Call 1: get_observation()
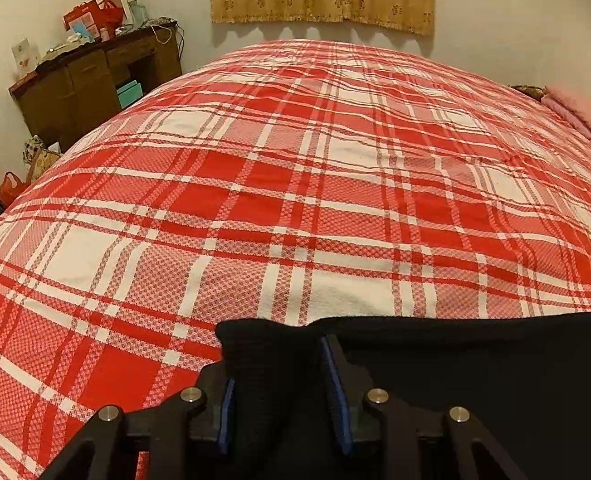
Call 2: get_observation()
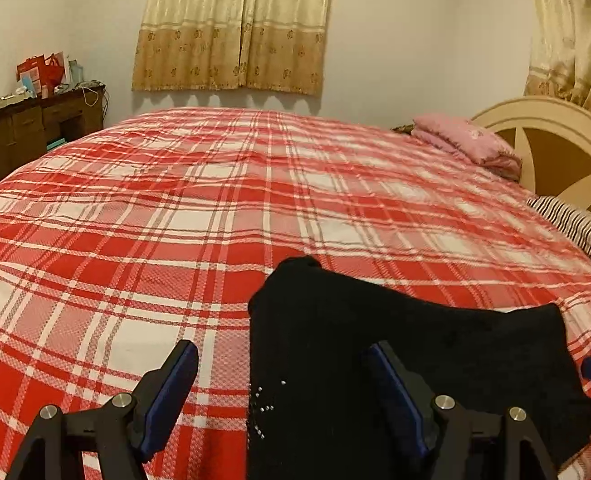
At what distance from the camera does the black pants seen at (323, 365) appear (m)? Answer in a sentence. The estimated depth of the black pants seen at (323, 365) from the camera is 0.136 m.
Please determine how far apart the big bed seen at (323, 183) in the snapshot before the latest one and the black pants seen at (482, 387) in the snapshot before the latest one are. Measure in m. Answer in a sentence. The estimated distance from the black pants seen at (482, 387) in the snapshot before the latest one to the big bed seen at (323, 183) in the snapshot before the latest one is 0.155 m.
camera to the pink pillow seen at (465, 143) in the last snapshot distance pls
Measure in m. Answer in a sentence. The pink pillow seen at (465, 143) in the last snapshot lies at roughly 1.029 m from the camera.
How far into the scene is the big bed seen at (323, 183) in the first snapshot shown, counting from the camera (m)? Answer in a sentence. In camera coordinates, the big bed seen at (323, 183) in the first snapshot shown has a depth of 0.188 m.
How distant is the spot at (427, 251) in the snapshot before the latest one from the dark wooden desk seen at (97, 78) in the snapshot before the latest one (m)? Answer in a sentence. The spot at (427, 251) in the snapshot before the latest one lies at a distance from the dark wooden desk seen at (97, 78) in the snapshot before the latest one of about 1.626 m.
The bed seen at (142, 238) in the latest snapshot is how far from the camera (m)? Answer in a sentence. The distance from the camera to the bed seen at (142, 238) in the latest snapshot is 0.234 m.
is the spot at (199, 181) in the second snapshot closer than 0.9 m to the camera yes
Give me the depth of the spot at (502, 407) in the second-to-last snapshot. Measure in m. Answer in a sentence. In camera coordinates, the spot at (502, 407) in the second-to-last snapshot has a depth of 0.085 m.
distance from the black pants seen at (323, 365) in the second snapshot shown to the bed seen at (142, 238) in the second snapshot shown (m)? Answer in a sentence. As the crow flies, the black pants seen at (323, 365) in the second snapshot shown to the bed seen at (142, 238) in the second snapshot shown is 0.197 m.
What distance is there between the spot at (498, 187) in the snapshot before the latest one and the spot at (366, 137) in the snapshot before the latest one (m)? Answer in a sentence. Measured point to point, the spot at (498, 187) in the snapshot before the latest one and the spot at (366, 137) in the snapshot before the latest one are 0.137 m apart.
